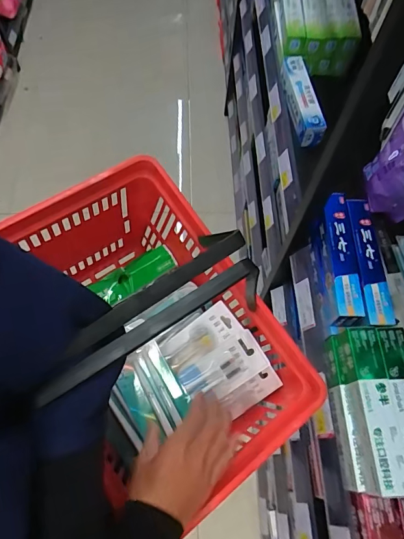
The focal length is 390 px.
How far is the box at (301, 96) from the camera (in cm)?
88.6
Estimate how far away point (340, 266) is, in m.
0.625
